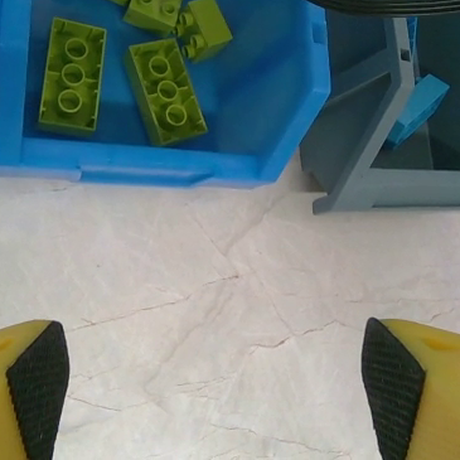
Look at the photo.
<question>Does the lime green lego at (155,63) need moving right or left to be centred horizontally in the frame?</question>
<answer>Right.</answer>
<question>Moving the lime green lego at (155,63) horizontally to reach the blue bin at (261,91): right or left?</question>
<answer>Right.</answer>
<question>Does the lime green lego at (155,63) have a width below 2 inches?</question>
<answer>Yes.</answer>
